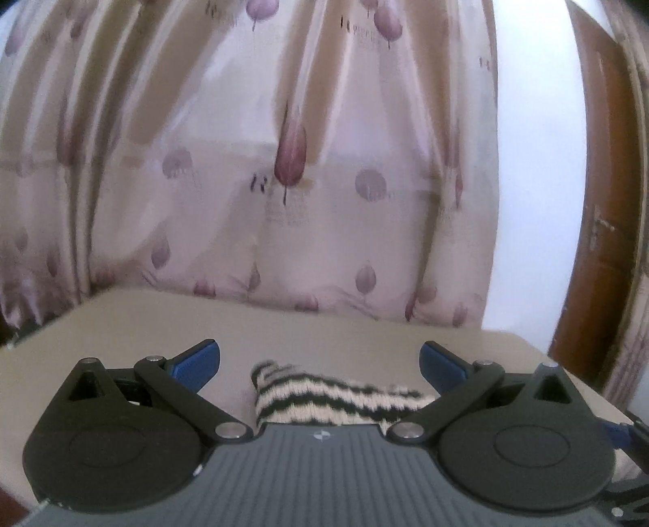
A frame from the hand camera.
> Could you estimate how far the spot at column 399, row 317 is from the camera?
744 mm.
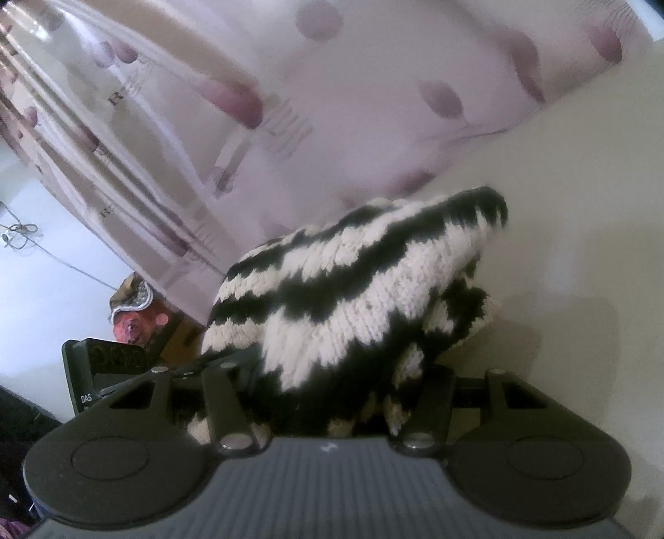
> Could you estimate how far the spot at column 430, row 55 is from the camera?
348 mm.
